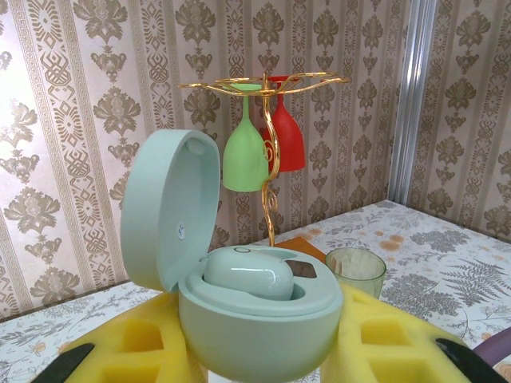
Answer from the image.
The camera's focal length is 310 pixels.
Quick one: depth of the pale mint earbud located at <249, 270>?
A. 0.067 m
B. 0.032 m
A
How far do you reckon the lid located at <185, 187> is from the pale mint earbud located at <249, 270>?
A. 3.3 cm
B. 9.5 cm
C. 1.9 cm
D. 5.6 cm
A
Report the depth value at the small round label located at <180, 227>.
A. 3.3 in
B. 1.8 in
A
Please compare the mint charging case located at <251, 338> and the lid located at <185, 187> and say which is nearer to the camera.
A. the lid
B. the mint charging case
B
